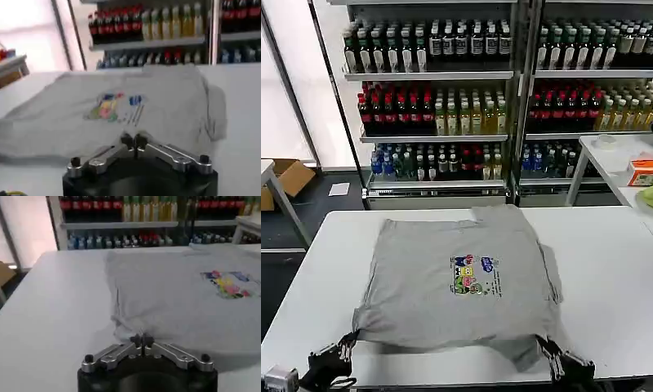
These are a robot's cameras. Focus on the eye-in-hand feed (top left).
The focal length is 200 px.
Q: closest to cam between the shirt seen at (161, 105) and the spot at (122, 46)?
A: shirt seen at (161, 105)
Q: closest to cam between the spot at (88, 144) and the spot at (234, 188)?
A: spot at (234, 188)
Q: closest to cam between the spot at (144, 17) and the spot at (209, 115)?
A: spot at (209, 115)
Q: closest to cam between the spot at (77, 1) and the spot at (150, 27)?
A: spot at (150, 27)
